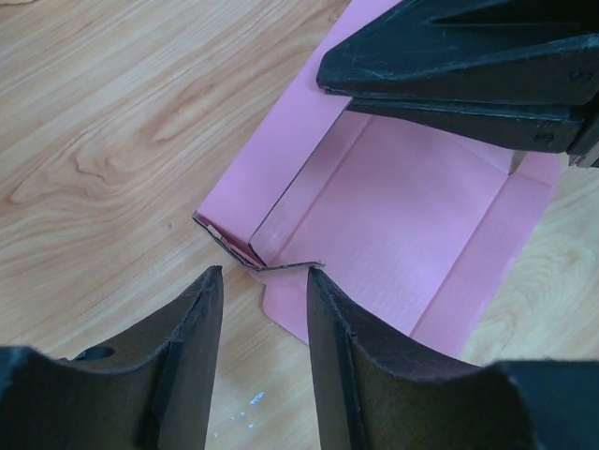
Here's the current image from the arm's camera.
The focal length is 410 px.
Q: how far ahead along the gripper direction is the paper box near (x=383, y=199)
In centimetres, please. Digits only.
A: 7.1
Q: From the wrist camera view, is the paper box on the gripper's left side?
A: no
